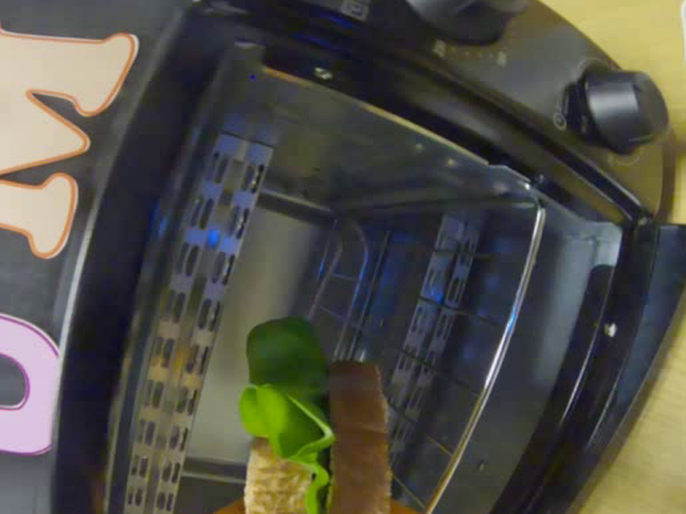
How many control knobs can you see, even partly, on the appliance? Two knobs
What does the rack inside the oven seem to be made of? Metal wire
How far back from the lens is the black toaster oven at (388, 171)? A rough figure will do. Roughly 170 mm.
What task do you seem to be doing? I seem to be putting food into a toaster oven or taking it out.
